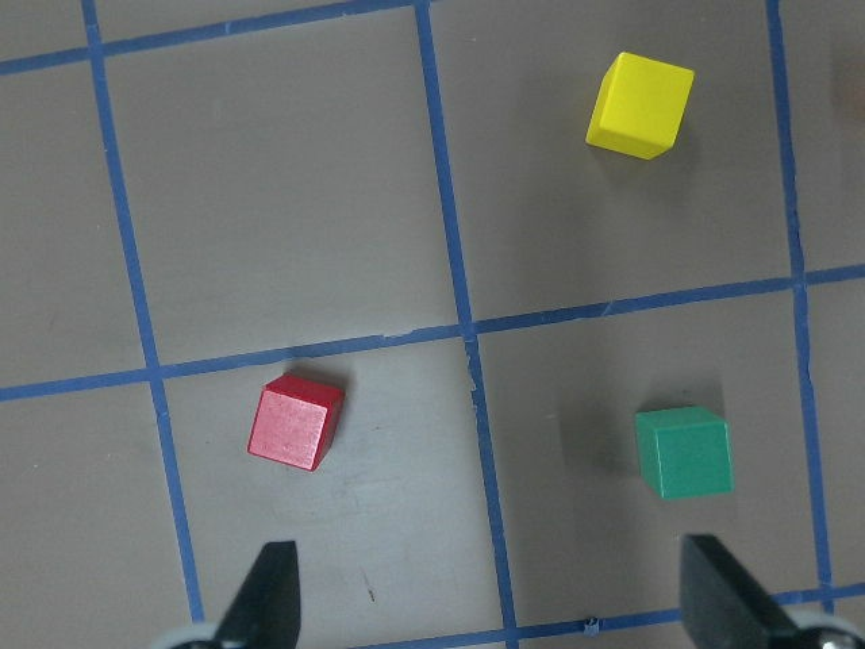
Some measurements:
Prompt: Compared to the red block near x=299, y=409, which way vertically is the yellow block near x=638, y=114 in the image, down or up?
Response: Up.

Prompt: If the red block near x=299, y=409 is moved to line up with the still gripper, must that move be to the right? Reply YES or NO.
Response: YES.

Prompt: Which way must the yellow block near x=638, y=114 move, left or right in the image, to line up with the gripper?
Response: Left.

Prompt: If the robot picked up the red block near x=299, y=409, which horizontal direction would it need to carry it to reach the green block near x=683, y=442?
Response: Right.

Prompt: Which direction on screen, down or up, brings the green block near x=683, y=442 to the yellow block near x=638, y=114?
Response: Up.

